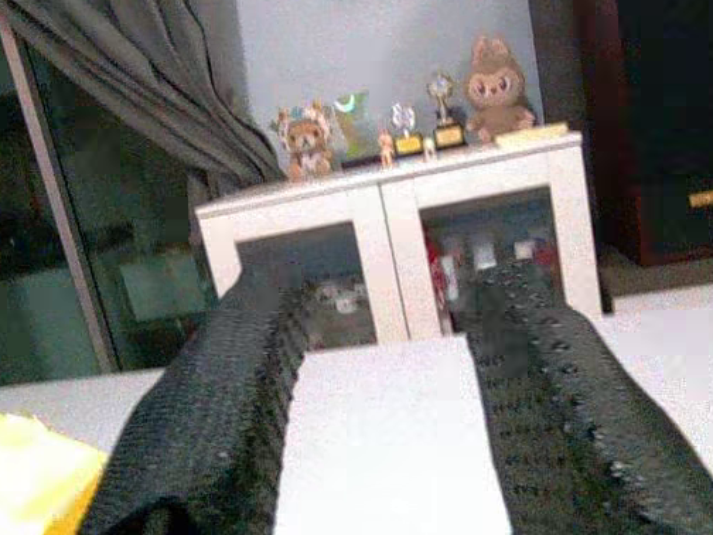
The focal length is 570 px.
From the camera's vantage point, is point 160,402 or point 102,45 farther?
point 102,45

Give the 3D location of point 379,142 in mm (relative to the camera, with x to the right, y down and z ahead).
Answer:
(53, -287, 1301)

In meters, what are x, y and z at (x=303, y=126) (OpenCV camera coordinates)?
(-0.121, -0.320, 1.288)

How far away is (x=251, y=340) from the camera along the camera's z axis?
0.230ft

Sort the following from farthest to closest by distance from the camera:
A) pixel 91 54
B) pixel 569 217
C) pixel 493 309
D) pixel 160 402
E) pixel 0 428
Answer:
pixel 91 54, pixel 569 217, pixel 0 428, pixel 493 309, pixel 160 402

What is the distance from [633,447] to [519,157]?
1014 mm

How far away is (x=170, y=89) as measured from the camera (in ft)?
4.437

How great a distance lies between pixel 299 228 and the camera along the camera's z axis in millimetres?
1100

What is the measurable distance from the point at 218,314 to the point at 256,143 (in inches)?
53.97

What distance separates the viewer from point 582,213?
103.8cm

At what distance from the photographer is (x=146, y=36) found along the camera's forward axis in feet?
4.290

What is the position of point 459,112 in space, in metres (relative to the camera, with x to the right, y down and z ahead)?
(0.237, -0.358, 1.309)

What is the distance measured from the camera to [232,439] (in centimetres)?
6.0

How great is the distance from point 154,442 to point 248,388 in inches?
0.43

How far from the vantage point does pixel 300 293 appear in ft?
0.282

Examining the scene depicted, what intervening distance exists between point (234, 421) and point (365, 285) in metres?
1.057

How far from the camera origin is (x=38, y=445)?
0.273m

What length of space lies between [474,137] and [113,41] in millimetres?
866

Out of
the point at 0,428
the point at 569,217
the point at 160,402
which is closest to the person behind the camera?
the point at 160,402

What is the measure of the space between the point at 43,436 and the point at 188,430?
26.2 cm

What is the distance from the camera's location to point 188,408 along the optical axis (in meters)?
0.063

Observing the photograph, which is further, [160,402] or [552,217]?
[552,217]

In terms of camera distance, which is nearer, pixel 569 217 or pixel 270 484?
pixel 270 484
